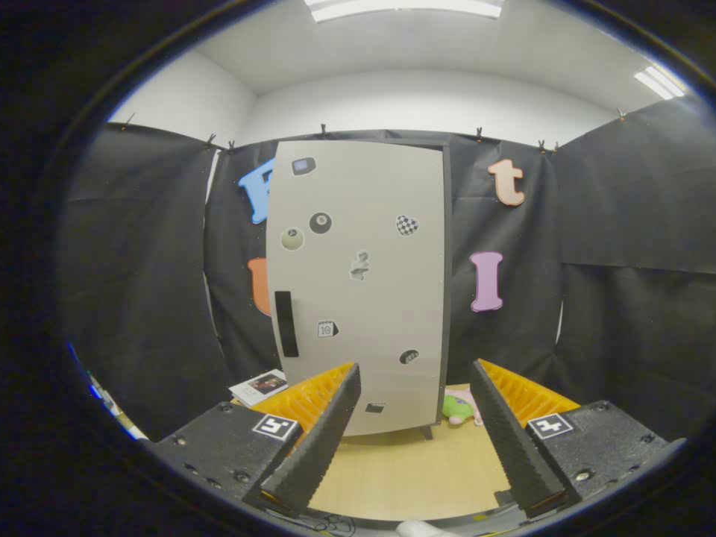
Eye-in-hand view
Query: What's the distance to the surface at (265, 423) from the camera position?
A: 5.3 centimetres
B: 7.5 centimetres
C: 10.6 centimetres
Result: B
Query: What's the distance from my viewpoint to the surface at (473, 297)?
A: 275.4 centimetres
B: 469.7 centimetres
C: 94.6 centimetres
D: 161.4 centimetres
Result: C
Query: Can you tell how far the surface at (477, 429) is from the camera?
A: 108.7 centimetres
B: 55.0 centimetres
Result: B
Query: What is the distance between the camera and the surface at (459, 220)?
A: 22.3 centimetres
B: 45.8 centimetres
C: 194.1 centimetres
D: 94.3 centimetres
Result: D
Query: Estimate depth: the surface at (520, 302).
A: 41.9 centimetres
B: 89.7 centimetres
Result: B
